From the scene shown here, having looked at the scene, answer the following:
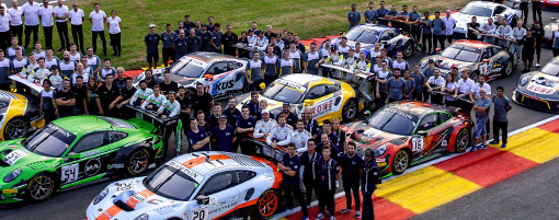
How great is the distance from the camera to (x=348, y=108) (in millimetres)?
17853

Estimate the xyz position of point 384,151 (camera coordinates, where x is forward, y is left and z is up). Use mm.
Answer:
(14233, -2068, -821)

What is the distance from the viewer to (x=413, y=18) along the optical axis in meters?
24.3

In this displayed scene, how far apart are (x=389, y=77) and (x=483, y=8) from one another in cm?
982

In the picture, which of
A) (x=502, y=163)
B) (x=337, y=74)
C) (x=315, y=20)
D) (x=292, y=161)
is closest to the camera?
(x=292, y=161)

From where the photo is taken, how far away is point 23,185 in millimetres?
12668

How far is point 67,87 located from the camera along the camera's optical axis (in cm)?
1580

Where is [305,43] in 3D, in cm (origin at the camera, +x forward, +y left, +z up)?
(2582, -93, 240)

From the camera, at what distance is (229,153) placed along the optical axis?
13095 millimetres

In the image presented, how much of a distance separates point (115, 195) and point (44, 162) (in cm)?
203

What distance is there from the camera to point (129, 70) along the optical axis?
21.6 m

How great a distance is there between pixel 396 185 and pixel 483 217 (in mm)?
2011

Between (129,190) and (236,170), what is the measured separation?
1.77m

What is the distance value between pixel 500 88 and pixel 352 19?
368 inches

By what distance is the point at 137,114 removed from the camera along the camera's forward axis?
1577cm

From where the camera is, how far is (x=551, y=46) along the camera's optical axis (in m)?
25.0

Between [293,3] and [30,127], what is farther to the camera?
[293,3]

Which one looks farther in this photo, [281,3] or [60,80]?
[281,3]

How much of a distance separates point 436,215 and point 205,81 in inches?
307

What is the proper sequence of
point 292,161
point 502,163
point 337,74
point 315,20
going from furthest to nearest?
point 315,20
point 337,74
point 502,163
point 292,161

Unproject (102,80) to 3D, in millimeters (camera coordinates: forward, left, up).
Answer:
(16537, 4017, 676)

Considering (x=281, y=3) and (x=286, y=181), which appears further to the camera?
(x=281, y=3)

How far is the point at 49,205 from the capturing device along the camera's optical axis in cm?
1297
